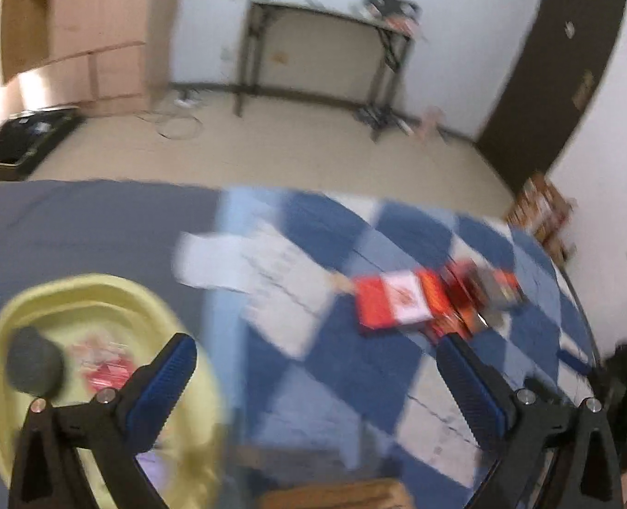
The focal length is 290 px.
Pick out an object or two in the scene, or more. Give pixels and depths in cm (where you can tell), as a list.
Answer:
- grey sheet [87,223]: 28.8 cm
- dark door [549,84]
- yellow basin [189,412]: 18.4 cm
- red pack [105,366]: 20.5 cm

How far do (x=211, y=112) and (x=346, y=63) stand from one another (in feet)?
3.14

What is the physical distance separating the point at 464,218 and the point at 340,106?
174.4 centimetres

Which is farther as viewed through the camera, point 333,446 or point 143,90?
point 143,90

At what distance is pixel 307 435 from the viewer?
0.719 feet

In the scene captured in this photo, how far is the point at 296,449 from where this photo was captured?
0.687 feet

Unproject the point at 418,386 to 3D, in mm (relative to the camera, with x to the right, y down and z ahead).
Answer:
(109, 138, 262)

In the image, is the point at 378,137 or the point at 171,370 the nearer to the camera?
the point at 171,370

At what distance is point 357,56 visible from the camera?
5.137 feet

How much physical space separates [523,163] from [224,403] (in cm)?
230.3

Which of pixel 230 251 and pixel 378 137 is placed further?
pixel 378 137

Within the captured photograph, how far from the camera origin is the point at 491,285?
0.27 metres

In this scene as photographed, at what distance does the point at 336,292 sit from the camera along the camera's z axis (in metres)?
0.31

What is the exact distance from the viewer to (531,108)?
4.723 feet

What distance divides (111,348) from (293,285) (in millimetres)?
204

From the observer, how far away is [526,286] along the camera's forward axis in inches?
14.63

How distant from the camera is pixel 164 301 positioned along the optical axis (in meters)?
0.26

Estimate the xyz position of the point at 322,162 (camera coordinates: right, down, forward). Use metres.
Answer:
(0.043, -0.454, 1.359)
